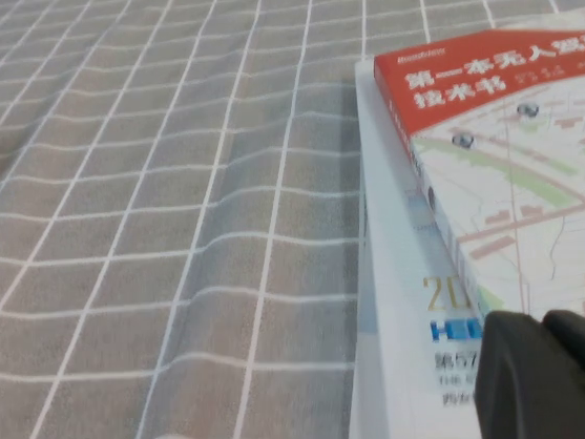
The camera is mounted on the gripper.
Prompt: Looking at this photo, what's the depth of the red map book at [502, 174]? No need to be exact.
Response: Looks like 31 cm.

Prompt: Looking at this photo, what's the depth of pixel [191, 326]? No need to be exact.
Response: Looks like 30 cm.

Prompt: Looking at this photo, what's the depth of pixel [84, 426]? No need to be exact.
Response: Looks like 28 cm.

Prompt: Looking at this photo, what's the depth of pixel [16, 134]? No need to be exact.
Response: Looks like 49 cm.

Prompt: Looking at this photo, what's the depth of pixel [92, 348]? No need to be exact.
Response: Looks like 31 cm.

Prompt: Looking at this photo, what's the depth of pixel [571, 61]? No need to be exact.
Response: Looks like 36 cm.

